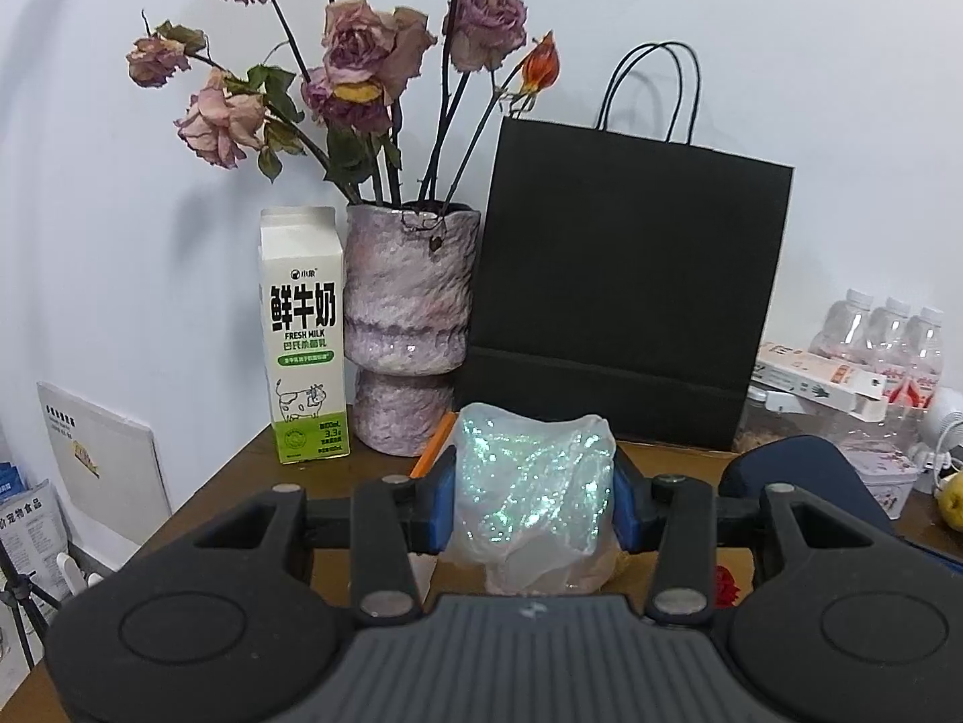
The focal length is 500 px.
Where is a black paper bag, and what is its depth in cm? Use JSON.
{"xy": [624, 275], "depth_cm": 41.1}
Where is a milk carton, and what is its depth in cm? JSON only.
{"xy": [300, 242], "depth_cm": 39.1}
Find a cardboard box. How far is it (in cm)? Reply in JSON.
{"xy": [845, 388], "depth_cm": 39.0}
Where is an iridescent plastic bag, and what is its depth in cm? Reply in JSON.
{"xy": [531, 484], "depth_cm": 12.8}
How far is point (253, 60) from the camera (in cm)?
48.1
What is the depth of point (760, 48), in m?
0.436
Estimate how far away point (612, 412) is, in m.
0.440
